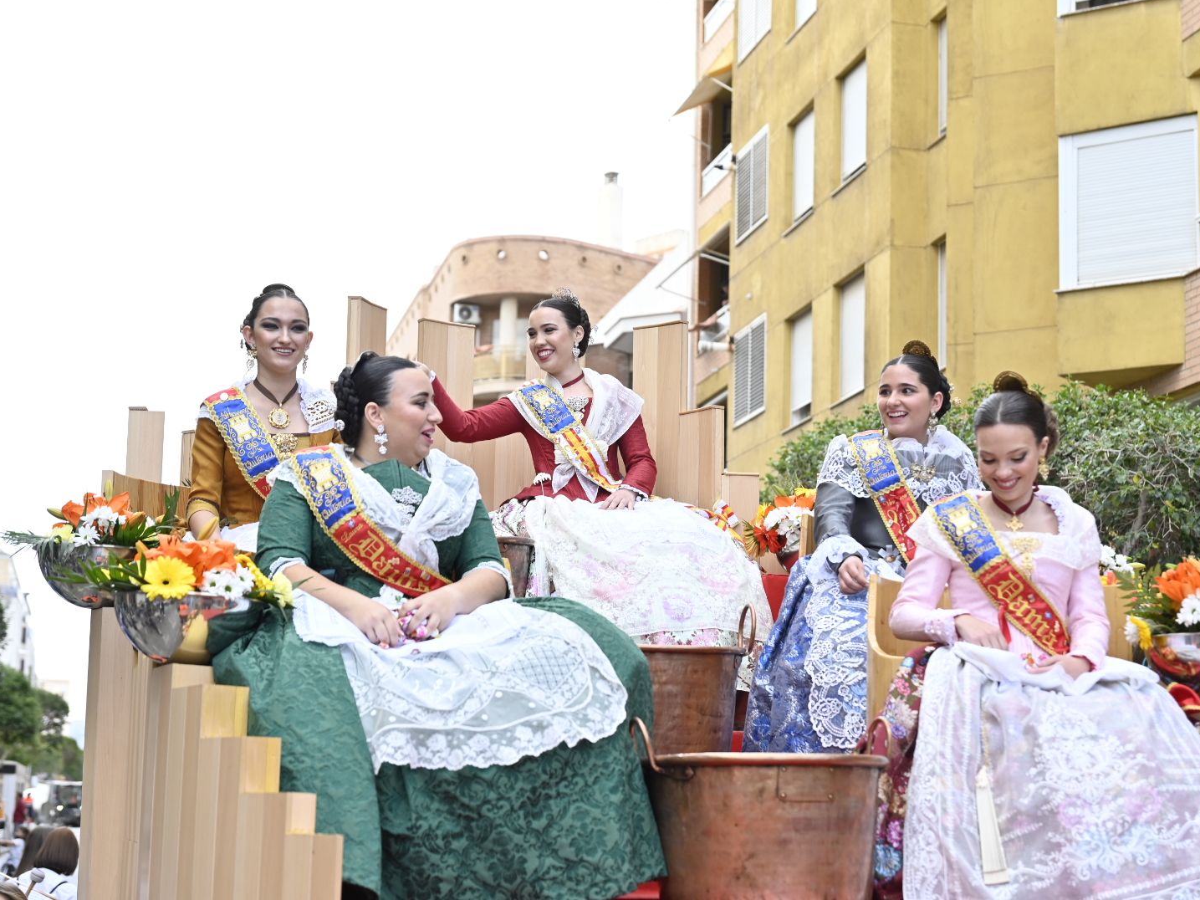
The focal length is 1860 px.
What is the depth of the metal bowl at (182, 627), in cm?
527.0
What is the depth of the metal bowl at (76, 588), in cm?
613.3
